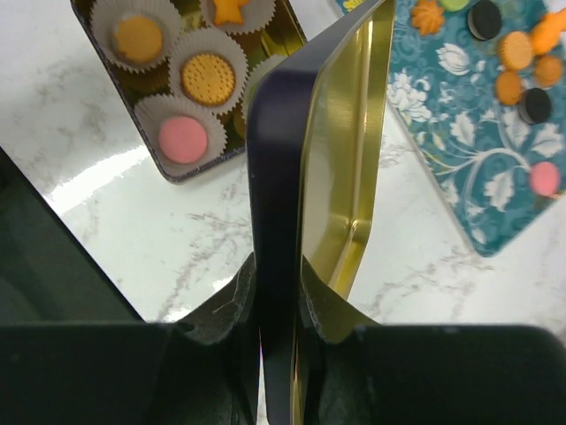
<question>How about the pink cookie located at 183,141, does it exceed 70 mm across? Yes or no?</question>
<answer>No</answer>
